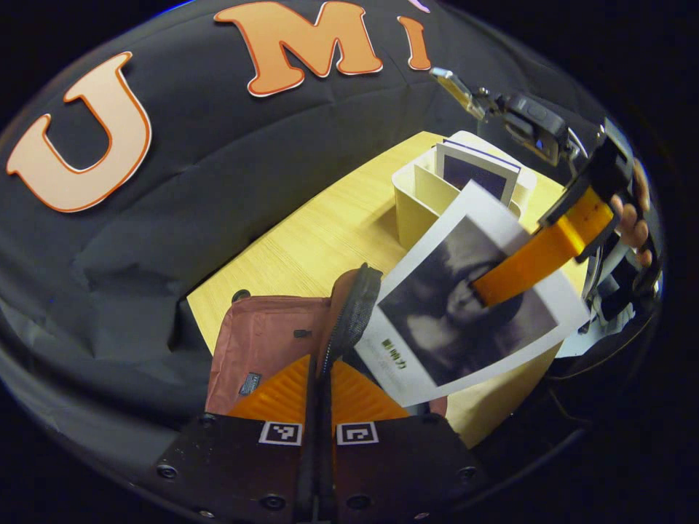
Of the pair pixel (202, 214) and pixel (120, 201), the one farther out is pixel (202, 214).
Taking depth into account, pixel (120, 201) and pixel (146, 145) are 5.0 inches apart.
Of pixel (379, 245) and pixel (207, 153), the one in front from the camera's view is pixel (207, 153).
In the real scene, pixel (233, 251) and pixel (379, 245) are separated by 15.1 inches, point to point.
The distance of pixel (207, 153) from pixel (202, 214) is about 6.1 inches.
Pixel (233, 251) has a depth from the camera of 22.3 inches.
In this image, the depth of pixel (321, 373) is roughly 4.5 inches.
